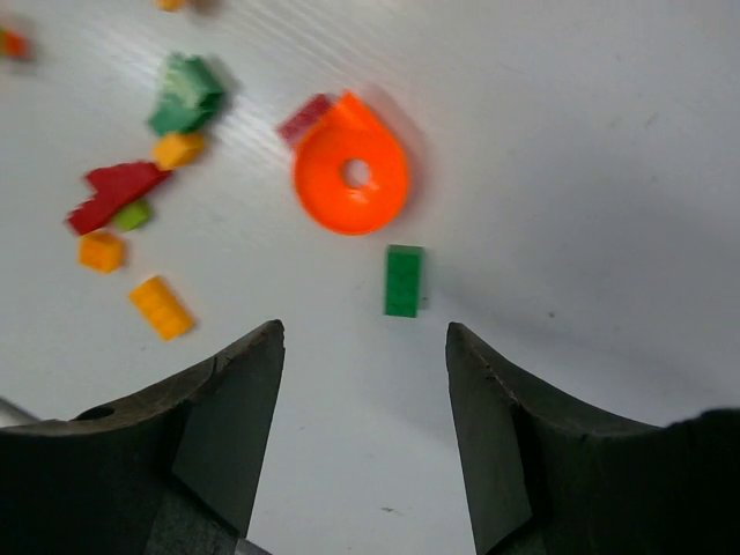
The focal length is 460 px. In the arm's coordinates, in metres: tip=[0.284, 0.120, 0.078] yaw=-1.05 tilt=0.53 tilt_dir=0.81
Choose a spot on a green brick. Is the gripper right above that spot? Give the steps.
Green brick: pixel (405, 259)
Spot straight below the gripper: (389, 270)
Error right in the picture ≈ 0.007 m
Error up in the picture ≈ 0.005 m
Picture right, in the arm's axes = (cos(yaw), sin(yaw)) = (cos(-1.05), sin(-1.05)) = (0.498, -0.867)
Picture up, in the arm's axes = (-sin(yaw), cos(yaw)) = (0.867, 0.498)
Move = error right × picture right + error up × picture up = 0.007 × (0.498, -0.867) + 0.005 × (0.867, 0.498) = (0.008, -0.004) m
New position = tip + move = (0.284, 0.120) + (0.008, -0.004) = (0.292, 0.116) m
Length of the move = √(0.008² + (-0.004)²) = 0.009 m
Lined up (within 0.02 m)? 0.009 < 0.02, so yes
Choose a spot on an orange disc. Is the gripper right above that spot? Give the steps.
Orange disc: pixel (350, 211)
Spot straight below the gripper: (389, 270)
Error right in the picture ≈ -0.016 m
Error up in the picture ≈ 0.028 m
Picture right, in the arm's axes = (cos(yaw), sin(yaw)) = (cos(-1.05), sin(-1.05)) = (0.498, -0.867)
Picture up, in the arm's axes = (-sin(yaw), cos(yaw)) = (0.867, 0.498)
Move = error right × picture right + error up × picture up = -0.016 × (0.498, -0.867) + 0.028 × (0.867, 0.498) = (0.016, 0.028) m
New position = tip + move = (0.284, 0.120) + (0.016, 0.028) = (0.300, 0.148) m
Length of the move = √(0.016² + 0.028²) = 0.032 m
Lined up (within 0.02 m)? 0.032 ≥ 0.02, so no
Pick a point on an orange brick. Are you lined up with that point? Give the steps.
Orange brick: pixel (101, 249)
Spot straight below the gripper: (389, 270)
Error right in the picture ≈ -0.144 m
Error up in the picture ≈ 0.004 m
Picture right, in the arm's axes = (cos(yaw), sin(yaw)) = (cos(-1.05), sin(-1.05)) = (0.498, -0.867)
Picture up, in the arm's axes = (-sin(yaw), cos(yaw)) = (0.867, 0.498)
Move = error right × picture right + error up × picture up = -0.144 × (0.498, -0.867) + 0.004 × (0.867, 0.498) = (-0.068, 0.127) m
New position = tip + move = (0.284, 0.120) + (-0.068, 0.127) = (0.216, 0.247) m
Length of the move = √((-0.068)² + 0.127²) = 0.144 m
Lined up (within 0.02 m)? 0.144 ≥ 0.02, so no
